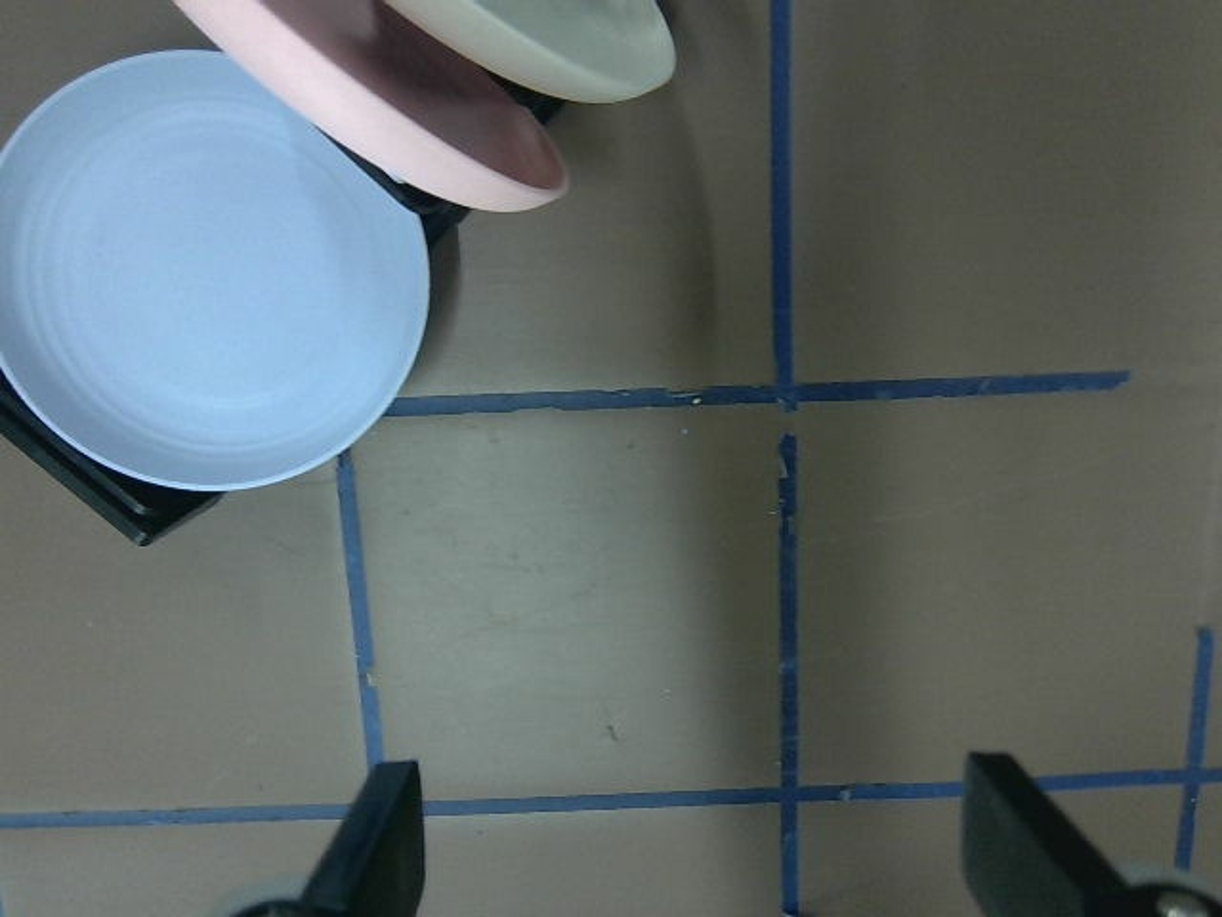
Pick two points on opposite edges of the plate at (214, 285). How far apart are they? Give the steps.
Real size ≈ 20.0 cm
Edge pixels: (13, 137), (364, 429)
Size in pixels = √((364 - 13)² + (429 - 137)²) = 457 px
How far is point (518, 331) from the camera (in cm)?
46.9
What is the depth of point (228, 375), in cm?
44.3
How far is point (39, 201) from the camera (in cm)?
41.0
